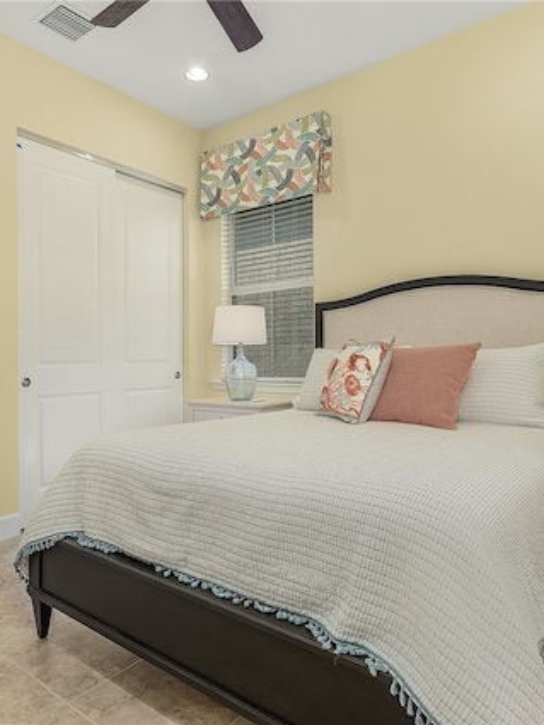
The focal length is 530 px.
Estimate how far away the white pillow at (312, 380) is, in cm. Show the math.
Edge pixels: (325, 348), (303, 410)
Real size ≈ 36.2 cm
Apparent size = √((325 - 303)² + (410 - 348)²) = 66 px
Depth = focal length · real size / apparent size = 530 · 36.2 / 66 = 290.7 cm
